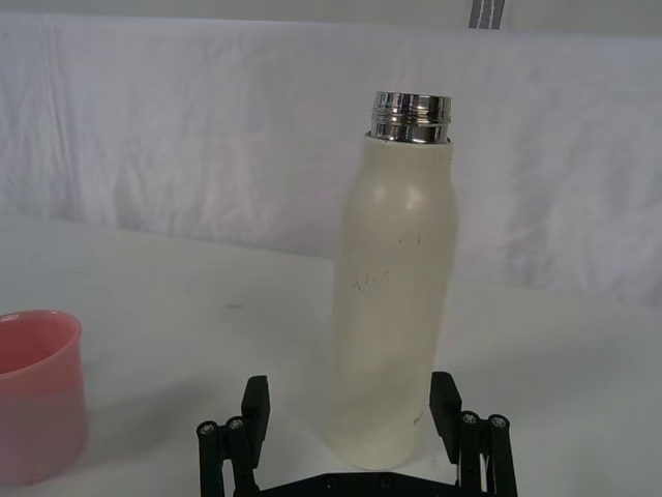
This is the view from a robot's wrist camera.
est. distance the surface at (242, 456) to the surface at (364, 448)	13.6 centimetres.
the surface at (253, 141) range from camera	60.5 centimetres.
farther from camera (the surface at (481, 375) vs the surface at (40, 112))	The surface at (40, 112).
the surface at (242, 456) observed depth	14.1 centimetres.
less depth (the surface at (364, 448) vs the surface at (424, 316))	The surface at (424, 316).
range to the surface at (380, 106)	20.0 centimetres.
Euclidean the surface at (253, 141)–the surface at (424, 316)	46.8 centimetres.
